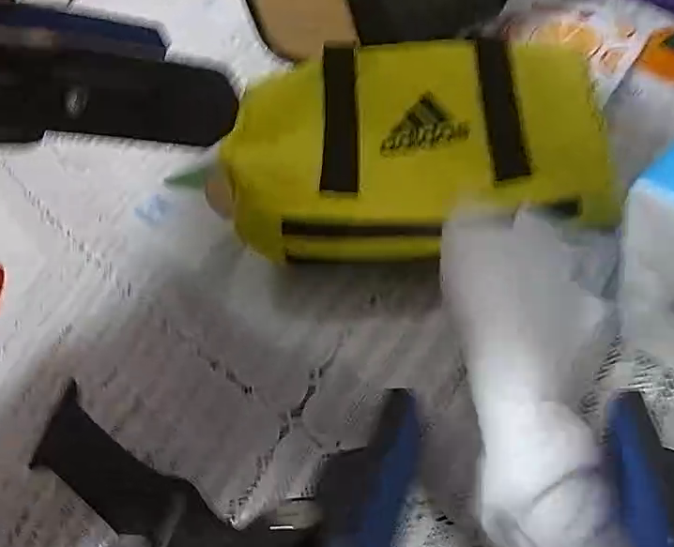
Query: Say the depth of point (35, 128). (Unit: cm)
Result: 9.6 cm.
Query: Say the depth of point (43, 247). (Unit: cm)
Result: 22.3 cm.
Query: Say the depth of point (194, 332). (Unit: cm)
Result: 17.0 cm.
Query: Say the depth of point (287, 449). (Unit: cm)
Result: 14.0 cm.
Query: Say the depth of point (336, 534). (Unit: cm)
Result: 7.6 cm.
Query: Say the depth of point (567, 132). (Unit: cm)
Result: 14.1 cm.
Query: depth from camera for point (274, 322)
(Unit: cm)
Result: 16.2 cm.
